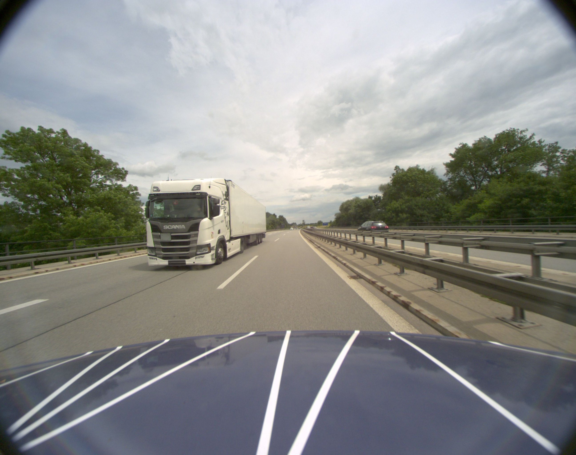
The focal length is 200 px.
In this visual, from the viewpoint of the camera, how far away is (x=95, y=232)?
21.4 metres

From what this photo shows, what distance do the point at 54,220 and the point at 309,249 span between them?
27135 mm

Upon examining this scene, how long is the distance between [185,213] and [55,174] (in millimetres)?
24250

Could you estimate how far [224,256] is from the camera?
9309 mm

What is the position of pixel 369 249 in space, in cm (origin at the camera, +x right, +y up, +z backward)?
(360, -88, -906)

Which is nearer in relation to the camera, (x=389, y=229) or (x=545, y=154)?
(x=389, y=229)

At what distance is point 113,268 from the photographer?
29.3ft

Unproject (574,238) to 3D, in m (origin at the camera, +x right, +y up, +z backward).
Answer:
(16.70, -0.52, -11.82)

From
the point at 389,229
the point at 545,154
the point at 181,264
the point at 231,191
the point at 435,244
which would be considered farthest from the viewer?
the point at 545,154

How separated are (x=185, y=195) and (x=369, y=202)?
77367mm

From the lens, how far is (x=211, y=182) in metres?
8.88

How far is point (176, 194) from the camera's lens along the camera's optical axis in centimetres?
771

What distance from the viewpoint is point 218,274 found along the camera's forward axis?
7483mm

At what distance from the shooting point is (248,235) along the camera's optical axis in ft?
45.7

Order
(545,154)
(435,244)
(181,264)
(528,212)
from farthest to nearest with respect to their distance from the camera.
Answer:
(545,154)
(528,212)
(181,264)
(435,244)

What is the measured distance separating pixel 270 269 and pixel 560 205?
2844 centimetres

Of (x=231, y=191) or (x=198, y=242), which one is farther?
(x=231, y=191)

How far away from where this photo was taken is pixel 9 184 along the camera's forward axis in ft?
62.9

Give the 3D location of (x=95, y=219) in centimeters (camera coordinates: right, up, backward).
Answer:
(-1987, 106, -2071)

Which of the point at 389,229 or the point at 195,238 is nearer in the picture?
the point at 195,238

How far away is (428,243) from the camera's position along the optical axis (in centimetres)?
597

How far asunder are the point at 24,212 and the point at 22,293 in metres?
28.2

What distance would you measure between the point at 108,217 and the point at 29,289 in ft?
68.5
